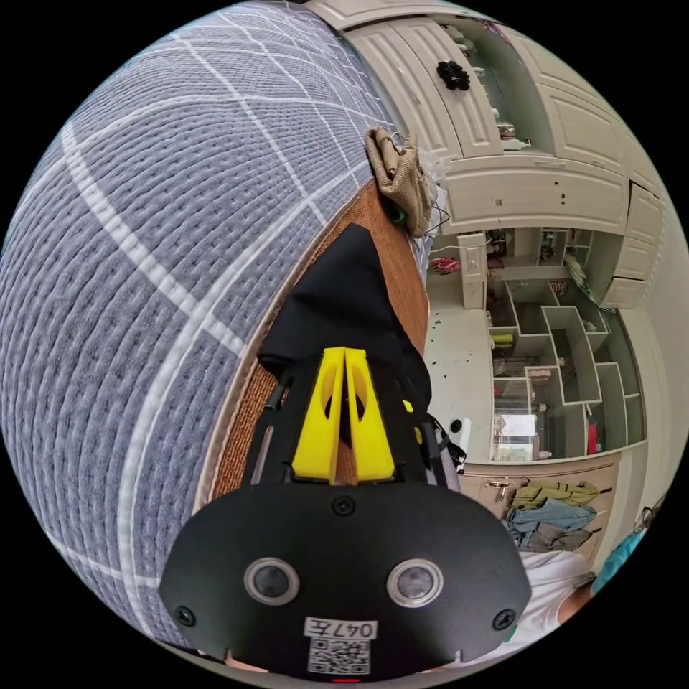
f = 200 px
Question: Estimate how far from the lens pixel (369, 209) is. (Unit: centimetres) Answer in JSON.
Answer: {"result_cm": 56.1}

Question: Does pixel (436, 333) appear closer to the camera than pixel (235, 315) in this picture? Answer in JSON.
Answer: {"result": false}

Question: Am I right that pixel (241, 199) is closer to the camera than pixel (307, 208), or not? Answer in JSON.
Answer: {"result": true}

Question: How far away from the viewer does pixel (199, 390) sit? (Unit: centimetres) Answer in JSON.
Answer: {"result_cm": 16.4}

